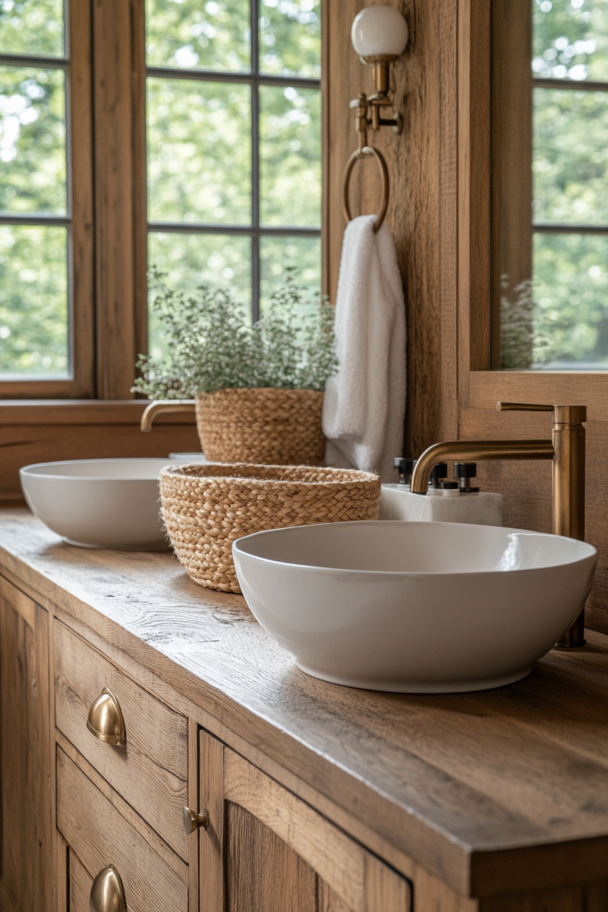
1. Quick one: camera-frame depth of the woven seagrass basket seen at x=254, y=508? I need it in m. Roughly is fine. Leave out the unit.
2.0
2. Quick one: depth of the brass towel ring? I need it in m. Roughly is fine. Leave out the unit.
2.5
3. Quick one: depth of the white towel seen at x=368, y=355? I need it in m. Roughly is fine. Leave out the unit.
2.5
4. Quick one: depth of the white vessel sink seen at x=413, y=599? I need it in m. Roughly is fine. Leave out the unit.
1.5
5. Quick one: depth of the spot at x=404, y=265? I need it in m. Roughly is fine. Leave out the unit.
2.5
